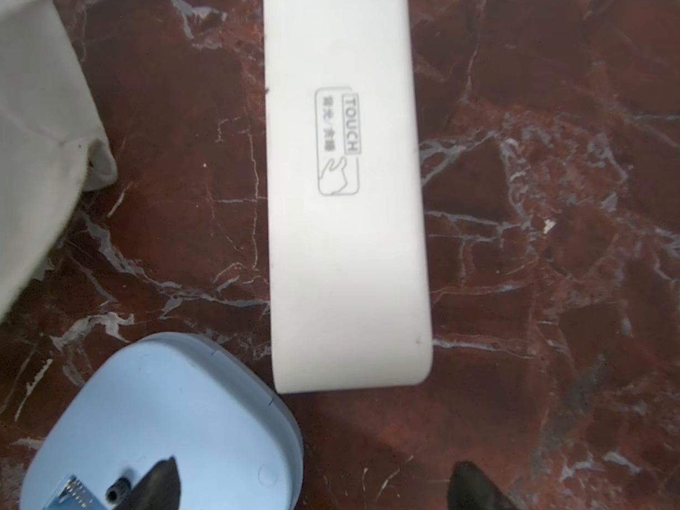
To crop the long white clock @ column 346, row 171 out of this picture while leaving the blue clock @ column 161, row 434 in, which edge, left or right, should the crop come from?
(a) right
(b) left
a
Which horizontal direction in the image must a gripper holding the blue clock @ column 161, row 434 go to deliver it to the long white clock @ column 346, row 171, left or right?
(a) right
(b) left
a
